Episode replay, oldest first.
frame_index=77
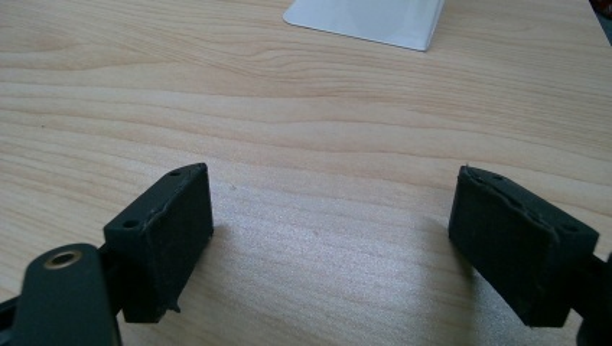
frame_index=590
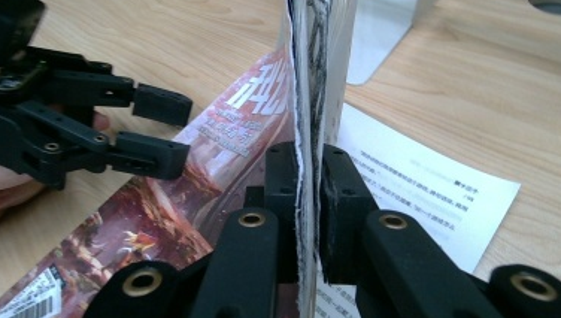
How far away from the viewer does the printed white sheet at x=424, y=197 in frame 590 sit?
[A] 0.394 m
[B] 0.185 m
B
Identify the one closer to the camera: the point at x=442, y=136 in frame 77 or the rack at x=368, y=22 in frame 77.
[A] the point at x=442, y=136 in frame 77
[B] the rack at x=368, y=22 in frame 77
A
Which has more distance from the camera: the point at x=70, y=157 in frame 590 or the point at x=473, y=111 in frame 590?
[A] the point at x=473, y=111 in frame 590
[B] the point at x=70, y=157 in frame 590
A
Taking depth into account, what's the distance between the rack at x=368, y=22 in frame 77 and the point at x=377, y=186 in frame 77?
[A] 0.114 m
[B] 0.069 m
A
